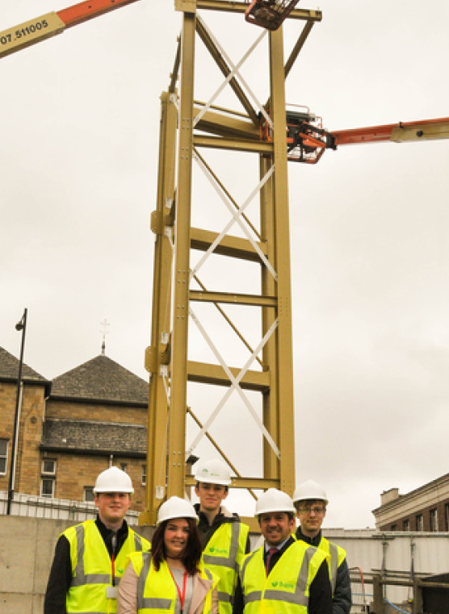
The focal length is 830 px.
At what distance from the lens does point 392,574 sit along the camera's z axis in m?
27.3

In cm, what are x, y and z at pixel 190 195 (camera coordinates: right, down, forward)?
(-52, -169, 1268)

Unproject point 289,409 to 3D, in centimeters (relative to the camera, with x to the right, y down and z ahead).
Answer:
(96, 152, 1228)

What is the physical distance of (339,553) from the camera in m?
5.11

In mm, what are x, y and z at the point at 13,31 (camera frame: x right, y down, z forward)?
(-4095, -5326, 16197)

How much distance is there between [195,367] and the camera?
12.4 meters

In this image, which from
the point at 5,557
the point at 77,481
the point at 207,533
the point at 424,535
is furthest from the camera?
the point at 77,481

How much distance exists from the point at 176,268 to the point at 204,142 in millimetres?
2275

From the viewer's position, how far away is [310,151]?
1781 centimetres

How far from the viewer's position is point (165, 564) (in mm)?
4224

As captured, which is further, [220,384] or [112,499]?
[220,384]

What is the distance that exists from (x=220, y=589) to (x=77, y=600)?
0.83 m

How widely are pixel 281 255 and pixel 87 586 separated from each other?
899 centimetres

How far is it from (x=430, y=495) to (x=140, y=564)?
164 feet

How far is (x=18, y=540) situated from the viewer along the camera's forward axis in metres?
11.7

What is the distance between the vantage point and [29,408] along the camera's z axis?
128 ft

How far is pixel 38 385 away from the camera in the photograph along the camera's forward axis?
39467 millimetres

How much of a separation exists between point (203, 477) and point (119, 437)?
117 ft

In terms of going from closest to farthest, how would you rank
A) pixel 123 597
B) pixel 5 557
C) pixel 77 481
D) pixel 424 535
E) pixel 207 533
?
pixel 123 597, pixel 207 533, pixel 5 557, pixel 424 535, pixel 77 481

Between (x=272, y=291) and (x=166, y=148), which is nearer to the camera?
(x=272, y=291)

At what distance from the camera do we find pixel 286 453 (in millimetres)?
11927

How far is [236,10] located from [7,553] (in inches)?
381

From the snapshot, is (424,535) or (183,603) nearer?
(183,603)
